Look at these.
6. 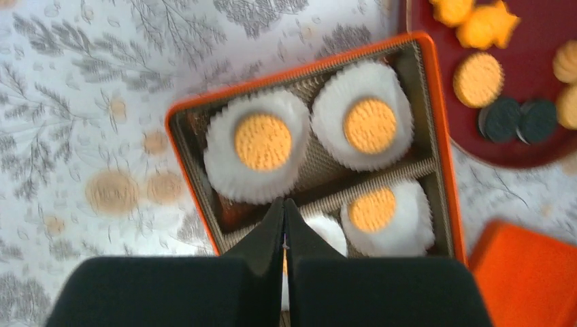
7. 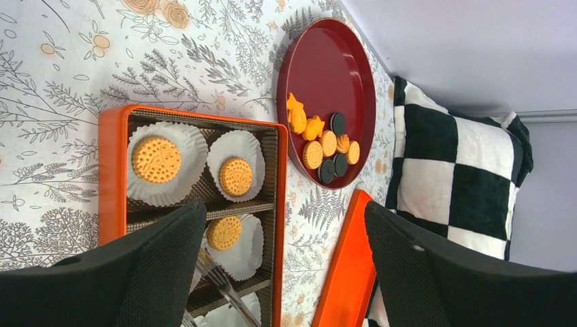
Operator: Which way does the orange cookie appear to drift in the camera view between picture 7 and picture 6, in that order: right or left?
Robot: right
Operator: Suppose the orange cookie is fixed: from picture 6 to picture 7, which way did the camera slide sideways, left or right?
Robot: right
